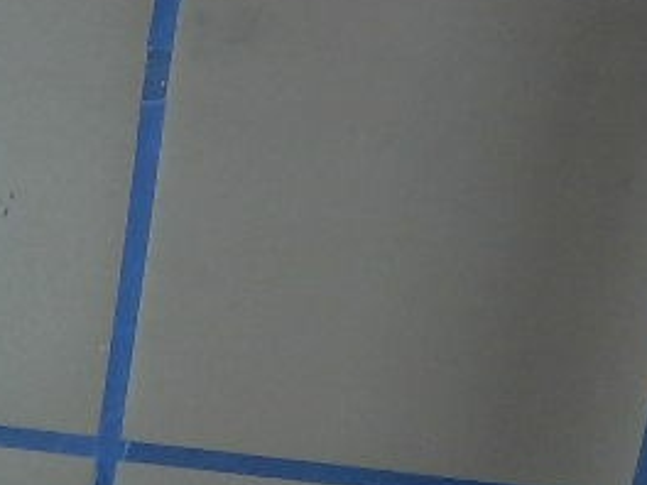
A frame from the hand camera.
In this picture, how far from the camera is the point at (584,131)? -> It's roughly 19.1 inches from the lens.
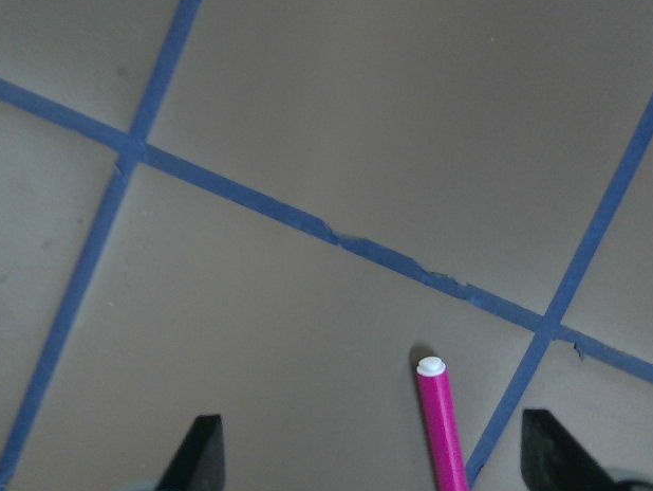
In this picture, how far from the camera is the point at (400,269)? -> It's roughly 10.4 inches from the lens.
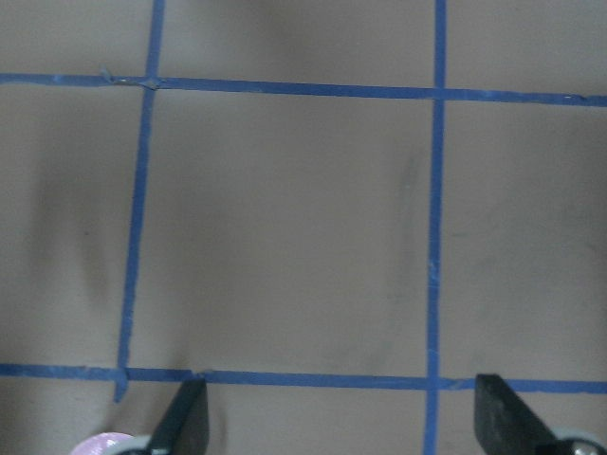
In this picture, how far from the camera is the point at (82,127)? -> It's roughly 14.4 inches from the lens.
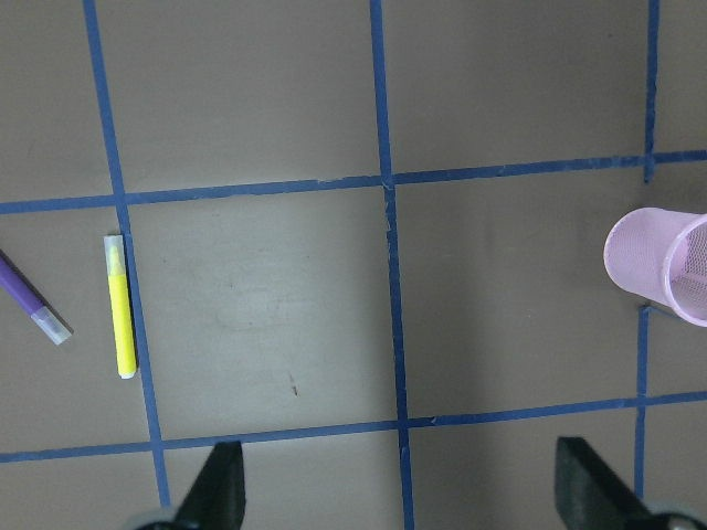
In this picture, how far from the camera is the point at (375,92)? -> It's roughly 17.7 inches from the lens.
